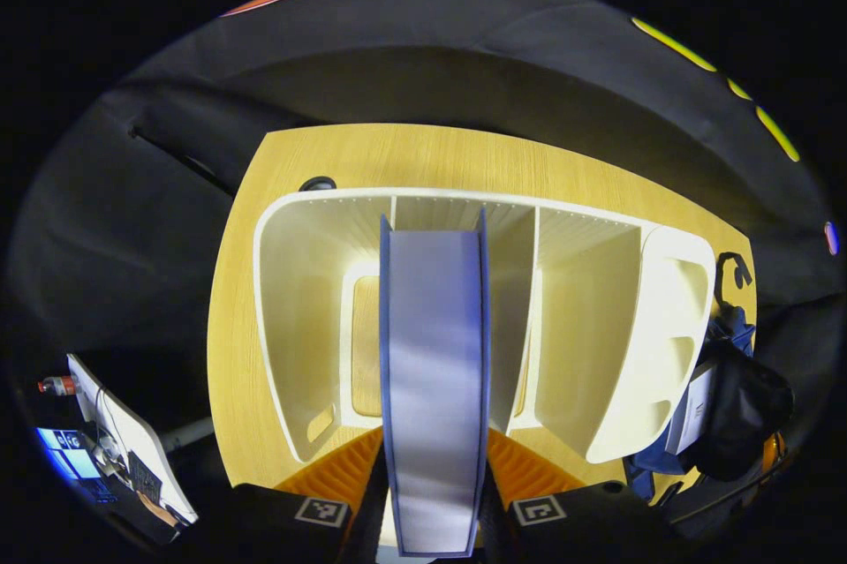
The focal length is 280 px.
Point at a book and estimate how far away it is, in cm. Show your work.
Pixel: (434, 382)
Edge pixels: (381, 384), (489, 384)
Size in the image = 489 − 381 = 108 px
Actual size ≈ 3.9 cm
Distance = focal length × actual size / size in the image = 280 × 3.9 / 108 = 10.1 cm
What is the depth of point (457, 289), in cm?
9.7
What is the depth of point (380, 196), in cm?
13.7
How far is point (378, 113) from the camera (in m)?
0.303
